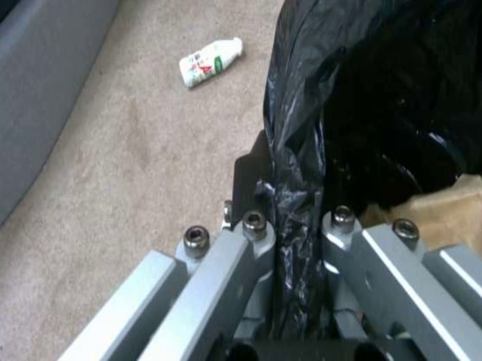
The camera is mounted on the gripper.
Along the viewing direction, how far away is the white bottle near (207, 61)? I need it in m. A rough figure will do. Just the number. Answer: 0.62
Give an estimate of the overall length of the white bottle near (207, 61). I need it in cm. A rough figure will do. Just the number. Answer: 15
